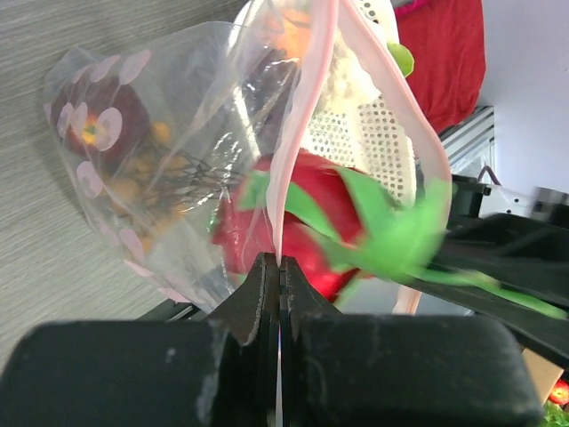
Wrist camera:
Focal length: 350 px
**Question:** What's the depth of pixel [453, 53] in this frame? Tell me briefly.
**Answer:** I'd say 0.578 m.

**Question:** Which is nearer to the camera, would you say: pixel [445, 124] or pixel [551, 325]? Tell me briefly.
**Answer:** pixel [551, 325]

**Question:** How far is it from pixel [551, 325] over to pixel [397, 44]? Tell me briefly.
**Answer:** About 0.376 m.

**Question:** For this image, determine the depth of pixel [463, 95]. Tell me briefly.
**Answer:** Roughly 0.627 m.

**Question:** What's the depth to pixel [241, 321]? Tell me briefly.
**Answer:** It's 0.077 m away.

